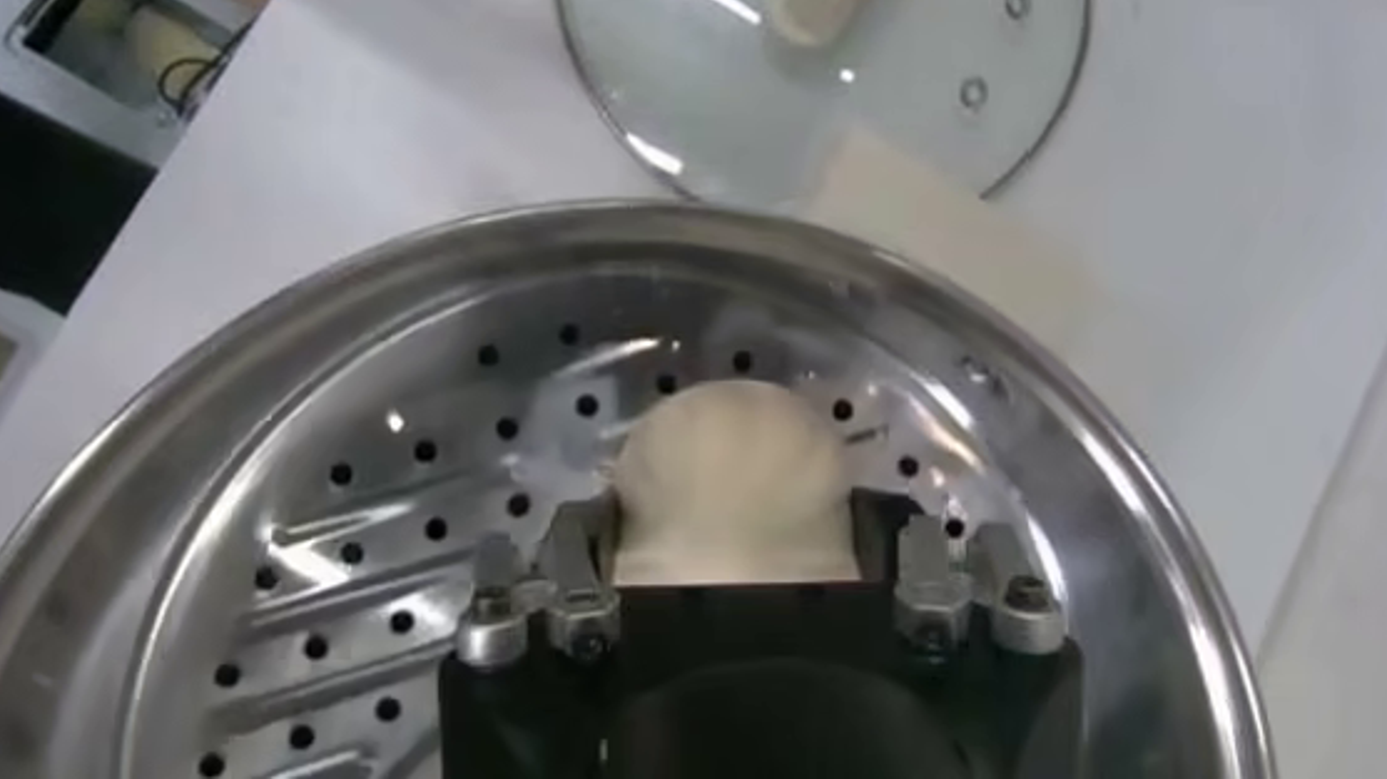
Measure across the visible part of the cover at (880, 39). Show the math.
Real size ≈ 27.7 cm
Opposite edges: (566, 39), (1086, 39)
Size in pixels = 1086 − 566 = 520 px
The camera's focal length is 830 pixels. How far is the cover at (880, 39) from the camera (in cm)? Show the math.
Distance from the camera = focal length × real size / size in pixels = 830 × 27.7 / 520 = 44.2 cm
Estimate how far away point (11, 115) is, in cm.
71.8
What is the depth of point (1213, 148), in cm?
44.9
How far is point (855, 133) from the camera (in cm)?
42.2
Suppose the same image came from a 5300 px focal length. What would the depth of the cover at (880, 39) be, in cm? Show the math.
Distance from the camera = focal length × real size / size in pixels = 5300 × 27.7 / 520 = 282.3 cm
